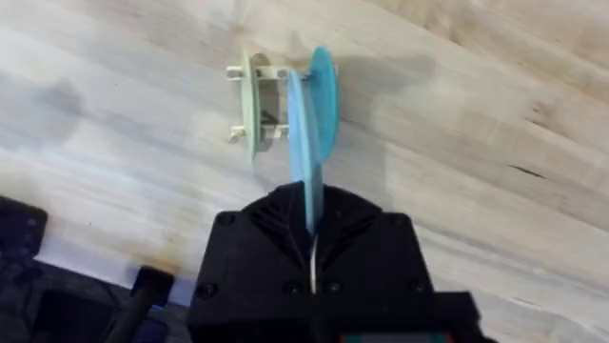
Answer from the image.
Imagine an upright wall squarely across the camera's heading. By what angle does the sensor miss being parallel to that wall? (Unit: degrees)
75 deg

